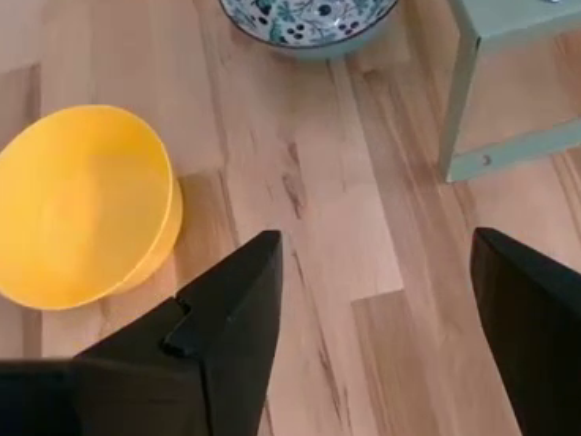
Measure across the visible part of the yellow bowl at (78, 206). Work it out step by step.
True size ~ 11.3 cm
Opposite edges: (44, 118), (101, 295)
Size in the image = sqrt((101 - 44)**2 + (295 - 118)**2) = 186 px
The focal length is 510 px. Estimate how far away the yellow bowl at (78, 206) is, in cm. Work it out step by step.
Distance = focal length * true size / size in the image = 510 * 11.3 / 186 = 31.0 cm
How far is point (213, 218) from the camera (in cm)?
32.2
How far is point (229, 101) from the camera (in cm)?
35.1
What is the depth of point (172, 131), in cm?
34.8
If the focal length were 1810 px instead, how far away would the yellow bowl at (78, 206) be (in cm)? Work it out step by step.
Distance = focal length * true size / size in the image = 1810 * 11.3 / 186 = 110.0 cm
